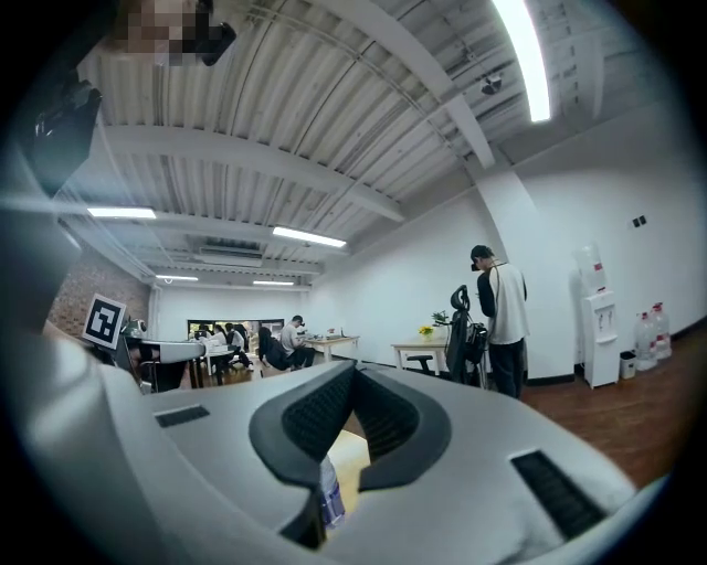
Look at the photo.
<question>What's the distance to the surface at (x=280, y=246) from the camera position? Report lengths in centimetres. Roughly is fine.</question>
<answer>377 cm.</answer>
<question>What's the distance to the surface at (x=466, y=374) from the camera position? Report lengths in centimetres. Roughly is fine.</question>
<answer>96 cm.</answer>
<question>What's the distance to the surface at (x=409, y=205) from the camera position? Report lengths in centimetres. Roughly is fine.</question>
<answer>266 cm.</answer>
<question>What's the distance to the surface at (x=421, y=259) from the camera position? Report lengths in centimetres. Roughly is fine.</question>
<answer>260 cm.</answer>
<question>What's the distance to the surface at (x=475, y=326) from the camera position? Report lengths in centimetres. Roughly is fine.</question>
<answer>101 cm.</answer>
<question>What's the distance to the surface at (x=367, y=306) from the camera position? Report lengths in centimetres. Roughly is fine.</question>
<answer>359 cm.</answer>
